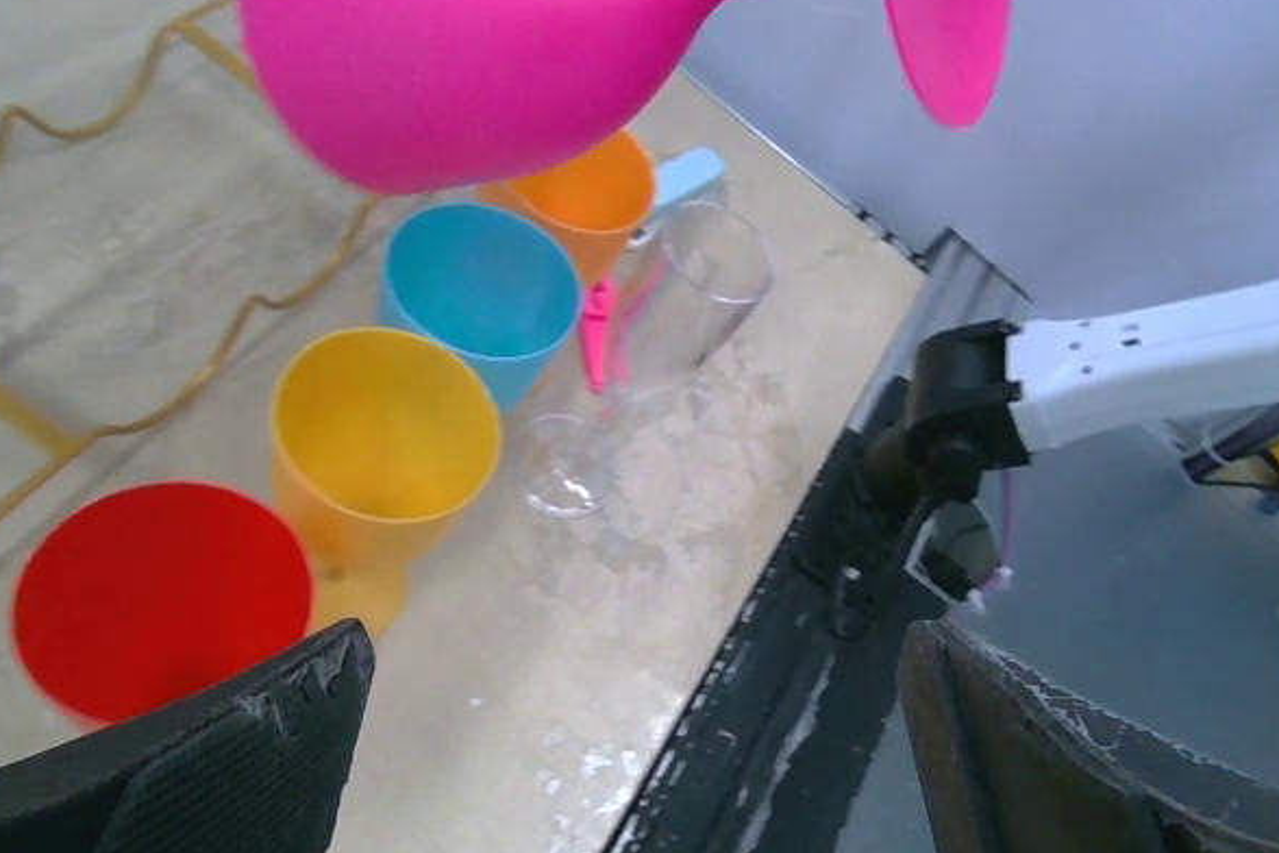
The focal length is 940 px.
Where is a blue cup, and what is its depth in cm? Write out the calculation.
Location: (481, 281)
Opposite edges: (396, 229), (560, 347)
Size in pixels = √((560 - 396)² + (347 - 229)²) = 202 px
Actual size ≈ 8.6 cm
Depth = focal length · actual size / size in pixels = 940 · 8.6 / 202 = 40.0 cm
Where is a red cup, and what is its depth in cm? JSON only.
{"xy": [162, 601], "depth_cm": 34.3}
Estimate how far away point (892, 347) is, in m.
0.74
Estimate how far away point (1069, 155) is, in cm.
72.7
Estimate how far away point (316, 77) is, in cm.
22.5
